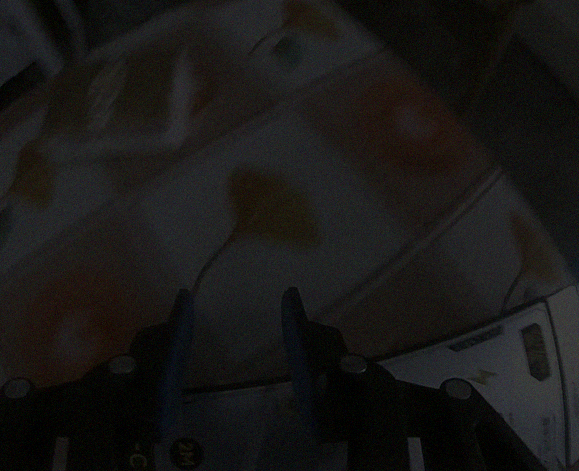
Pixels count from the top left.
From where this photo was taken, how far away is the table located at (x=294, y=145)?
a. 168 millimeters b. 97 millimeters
a.
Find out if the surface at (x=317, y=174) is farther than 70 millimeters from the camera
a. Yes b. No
a.
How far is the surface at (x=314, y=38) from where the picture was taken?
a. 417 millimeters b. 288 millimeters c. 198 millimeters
c.
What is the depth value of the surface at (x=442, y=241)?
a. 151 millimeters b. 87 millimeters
a.
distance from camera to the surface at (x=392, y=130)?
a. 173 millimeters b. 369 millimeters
a.
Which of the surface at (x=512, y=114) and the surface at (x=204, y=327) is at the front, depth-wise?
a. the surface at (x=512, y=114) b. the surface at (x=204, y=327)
b.
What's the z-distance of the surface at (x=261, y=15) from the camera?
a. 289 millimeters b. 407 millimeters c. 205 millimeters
c.
